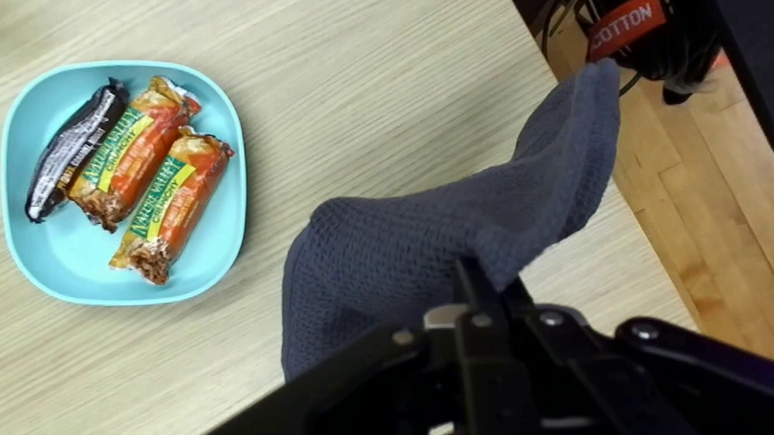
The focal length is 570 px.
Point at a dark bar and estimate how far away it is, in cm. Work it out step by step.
Location: (79, 152)
Endpoints: (28, 216), (117, 81)
Apparent span = √((117 - 28)² + (216 - 81)²) = 162 px
Physical span ≈ 12.3 cm
Distance from the camera = focal length · physical span / apparent span = 570 · 12.3 / 162 = 43.3 cm
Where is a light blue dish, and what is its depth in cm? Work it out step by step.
Location: (63, 253)
Endpoints: (0, 183), (247, 183)
Apparent span = 247 - 0 = 247 px
Physical span ≈ 18.4 cm
Distance from the camera = focal length · physical span / apparent span = 570 · 18.4 / 247 = 42.5 cm
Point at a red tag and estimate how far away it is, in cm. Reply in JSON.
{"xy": [628, 23], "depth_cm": 48.0}
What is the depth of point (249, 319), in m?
0.466
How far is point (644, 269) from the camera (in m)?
0.464
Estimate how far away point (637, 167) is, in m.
1.185
